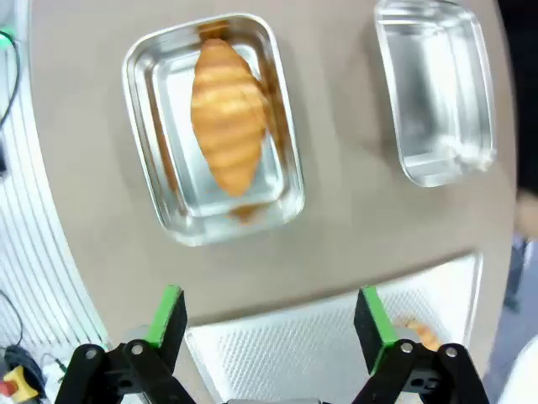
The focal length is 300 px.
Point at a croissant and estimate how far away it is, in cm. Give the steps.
Position in the image: (229, 101)
Edges: (191, 117), (265, 117)
Apparent span = 265 - 191 = 74 px
Actual span ≈ 6.4 cm
Distance = focal length × actual span / apparent span = 300 × 6.4 / 74 = 25.9 cm
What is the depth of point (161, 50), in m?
0.238
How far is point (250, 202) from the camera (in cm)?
30.5
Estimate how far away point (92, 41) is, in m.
0.249
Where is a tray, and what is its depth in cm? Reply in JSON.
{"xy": [197, 212], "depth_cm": 29.8}
